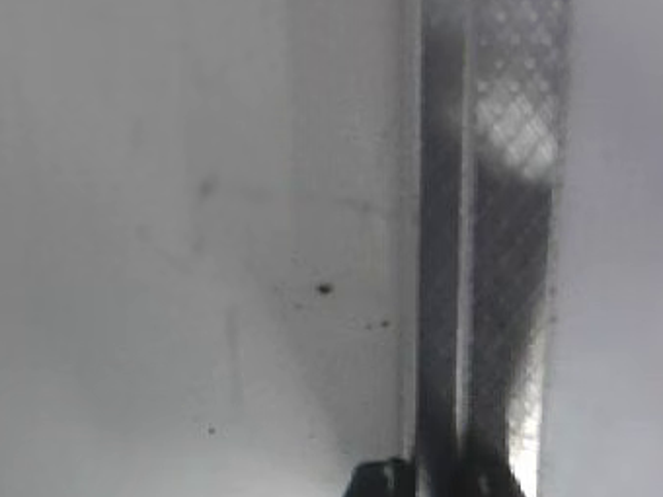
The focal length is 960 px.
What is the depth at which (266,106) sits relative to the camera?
12.2 centimetres

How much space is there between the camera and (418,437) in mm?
133

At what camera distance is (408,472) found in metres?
0.11

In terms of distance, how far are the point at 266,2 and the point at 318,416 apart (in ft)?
0.19

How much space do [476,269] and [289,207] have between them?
1.03 inches

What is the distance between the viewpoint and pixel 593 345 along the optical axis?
0.426 ft

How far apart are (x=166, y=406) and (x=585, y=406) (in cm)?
5.8

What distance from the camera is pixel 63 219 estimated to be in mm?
125

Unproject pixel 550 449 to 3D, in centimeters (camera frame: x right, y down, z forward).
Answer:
(3.1, 2.9, 13.4)

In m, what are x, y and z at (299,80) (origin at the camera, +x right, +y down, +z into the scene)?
(-0.004, -0.021, 0.121)

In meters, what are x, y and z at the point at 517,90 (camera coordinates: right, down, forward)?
(0.023, -0.020, 0.119)

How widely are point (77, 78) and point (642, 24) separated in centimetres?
6.9

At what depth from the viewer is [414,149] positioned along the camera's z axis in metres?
0.12

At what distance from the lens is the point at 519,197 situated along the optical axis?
123 millimetres

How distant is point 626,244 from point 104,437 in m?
0.08

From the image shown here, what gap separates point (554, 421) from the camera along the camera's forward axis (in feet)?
0.44

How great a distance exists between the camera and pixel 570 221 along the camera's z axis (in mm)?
125

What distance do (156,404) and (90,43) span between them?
48mm
